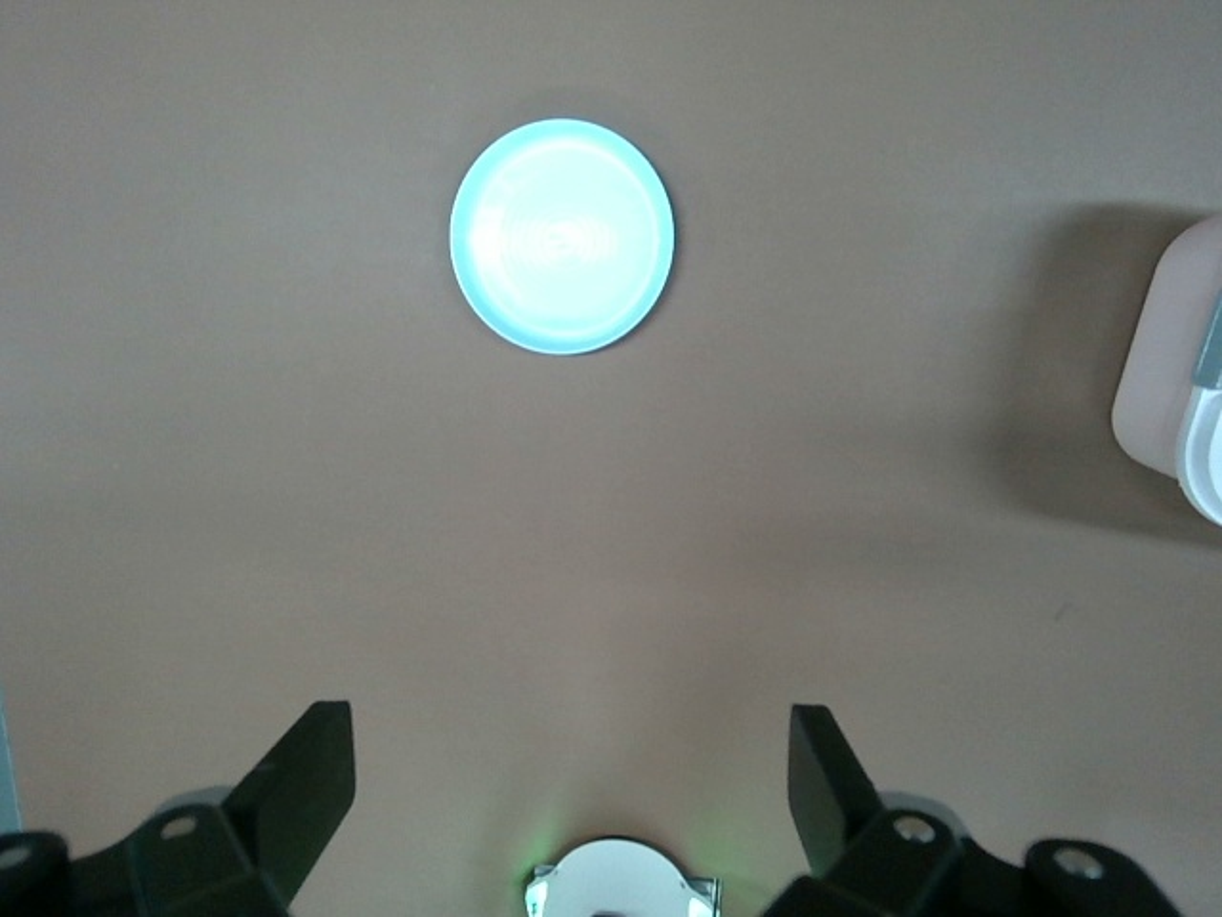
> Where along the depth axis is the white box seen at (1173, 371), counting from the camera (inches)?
Approx. 20.1 inches
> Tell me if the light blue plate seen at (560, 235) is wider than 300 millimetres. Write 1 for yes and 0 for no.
0
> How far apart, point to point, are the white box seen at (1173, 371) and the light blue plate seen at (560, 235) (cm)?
Approx. 46.2 centimetres
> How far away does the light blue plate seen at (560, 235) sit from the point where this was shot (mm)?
Approx. 609 millimetres
